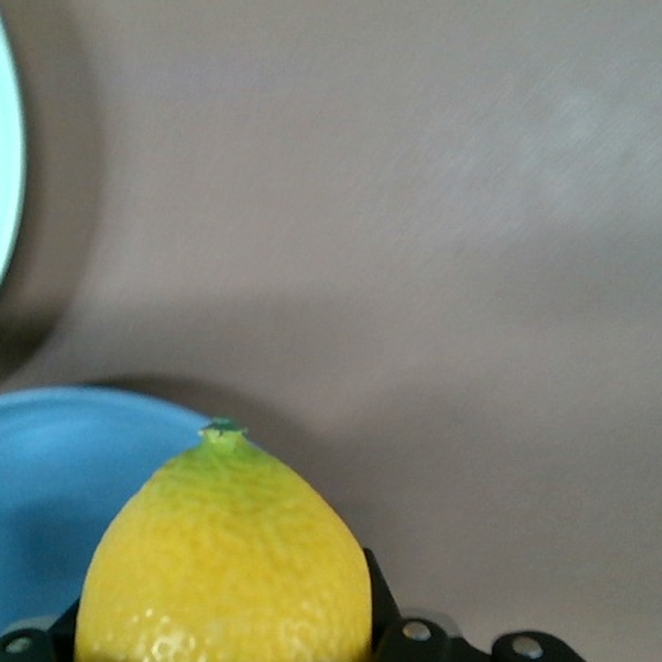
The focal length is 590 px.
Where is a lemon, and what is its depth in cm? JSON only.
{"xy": [226, 594], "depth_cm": 9.8}
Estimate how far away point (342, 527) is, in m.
0.12
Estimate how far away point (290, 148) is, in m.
0.19
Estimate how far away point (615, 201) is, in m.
0.18
